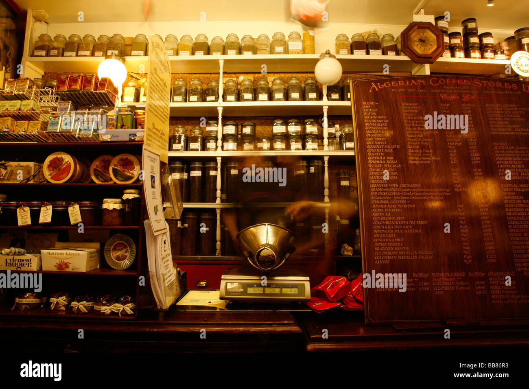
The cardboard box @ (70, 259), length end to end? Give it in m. 0.22
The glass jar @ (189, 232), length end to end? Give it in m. 0.26
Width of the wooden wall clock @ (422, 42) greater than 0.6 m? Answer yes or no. No
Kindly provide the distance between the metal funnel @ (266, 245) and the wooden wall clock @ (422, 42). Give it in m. 1.89
